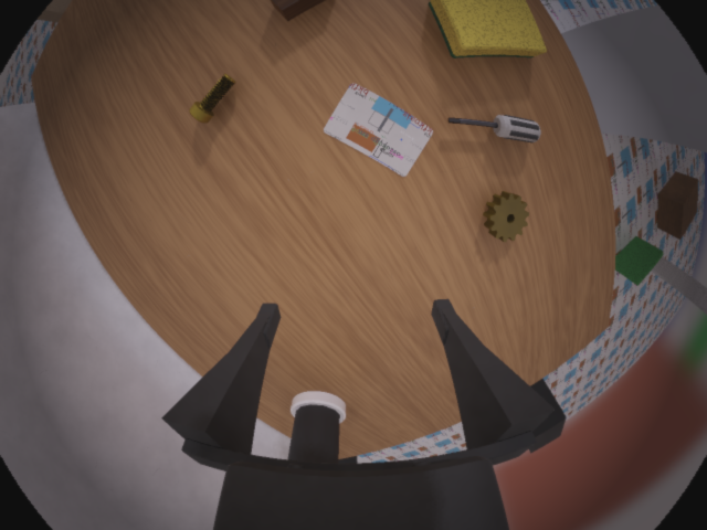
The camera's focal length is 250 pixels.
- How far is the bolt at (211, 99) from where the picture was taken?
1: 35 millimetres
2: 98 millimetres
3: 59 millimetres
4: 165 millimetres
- 4
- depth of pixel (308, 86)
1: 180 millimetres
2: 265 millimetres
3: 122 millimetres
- 1
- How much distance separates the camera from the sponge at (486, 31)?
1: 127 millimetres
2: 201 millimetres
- 1
